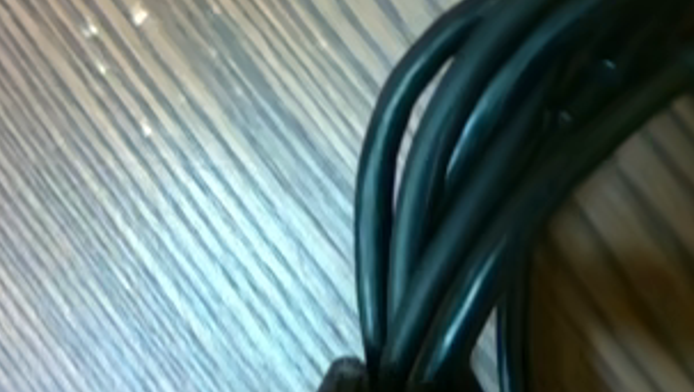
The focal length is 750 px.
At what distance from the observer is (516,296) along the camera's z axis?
0.110 m

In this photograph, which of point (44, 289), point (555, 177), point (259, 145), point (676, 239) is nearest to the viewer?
point (555, 177)

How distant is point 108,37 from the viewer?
0.134 m

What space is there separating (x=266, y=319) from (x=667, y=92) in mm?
79

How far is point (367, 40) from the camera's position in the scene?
0.379 ft

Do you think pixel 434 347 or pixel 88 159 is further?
pixel 88 159

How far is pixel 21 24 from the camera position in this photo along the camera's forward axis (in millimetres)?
140

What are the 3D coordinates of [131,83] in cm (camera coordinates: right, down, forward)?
(-3.7, -2.0, 13.4)

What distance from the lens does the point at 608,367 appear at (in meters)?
0.112

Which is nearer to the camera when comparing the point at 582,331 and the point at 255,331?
the point at 582,331

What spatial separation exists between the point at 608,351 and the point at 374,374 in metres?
0.043

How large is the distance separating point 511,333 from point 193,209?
0.195 feet

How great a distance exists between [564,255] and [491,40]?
4.3cm

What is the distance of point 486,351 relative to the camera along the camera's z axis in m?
0.117

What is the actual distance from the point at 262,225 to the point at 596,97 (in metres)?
0.065

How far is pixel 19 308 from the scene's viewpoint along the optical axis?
156 mm

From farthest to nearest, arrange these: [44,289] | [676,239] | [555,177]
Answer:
[44,289], [676,239], [555,177]

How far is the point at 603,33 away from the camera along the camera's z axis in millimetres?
84

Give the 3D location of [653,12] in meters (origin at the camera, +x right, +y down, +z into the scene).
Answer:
(0.037, -0.022, 0.085)

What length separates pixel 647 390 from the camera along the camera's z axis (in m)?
0.111

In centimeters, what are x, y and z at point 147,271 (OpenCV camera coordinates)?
(-3.6, 1.3, 14.2)

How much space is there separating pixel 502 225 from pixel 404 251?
12mm

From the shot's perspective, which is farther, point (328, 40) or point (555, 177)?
point (328, 40)
